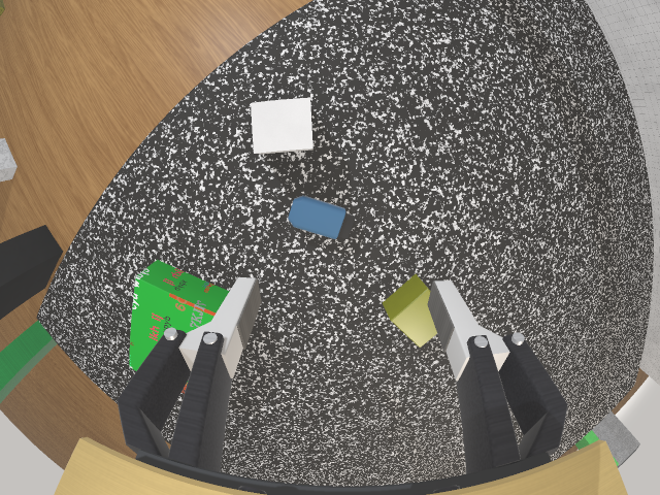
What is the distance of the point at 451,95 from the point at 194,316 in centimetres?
27.6

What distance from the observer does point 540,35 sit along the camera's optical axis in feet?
0.593

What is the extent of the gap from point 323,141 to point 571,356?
0.481 metres

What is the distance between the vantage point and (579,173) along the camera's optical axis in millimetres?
229

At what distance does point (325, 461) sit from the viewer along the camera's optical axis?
0.337 metres

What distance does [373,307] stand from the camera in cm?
25.7

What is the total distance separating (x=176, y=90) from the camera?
2.517 ft

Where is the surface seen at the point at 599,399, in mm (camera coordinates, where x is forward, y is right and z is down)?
(402, 654, 369)

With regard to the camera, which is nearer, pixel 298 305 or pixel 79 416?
pixel 298 305

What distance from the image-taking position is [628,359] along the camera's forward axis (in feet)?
1.218

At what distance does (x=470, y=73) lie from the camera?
196 millimetres

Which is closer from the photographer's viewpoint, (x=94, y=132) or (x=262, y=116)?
(x=262, y=116)

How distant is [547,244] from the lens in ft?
0.828

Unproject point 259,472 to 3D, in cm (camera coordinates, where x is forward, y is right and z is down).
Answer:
(34.3, -11.1, 35.3)

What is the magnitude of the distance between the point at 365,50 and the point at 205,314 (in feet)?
0.793

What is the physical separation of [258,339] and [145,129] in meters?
0.928

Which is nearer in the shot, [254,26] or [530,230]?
[530,230]
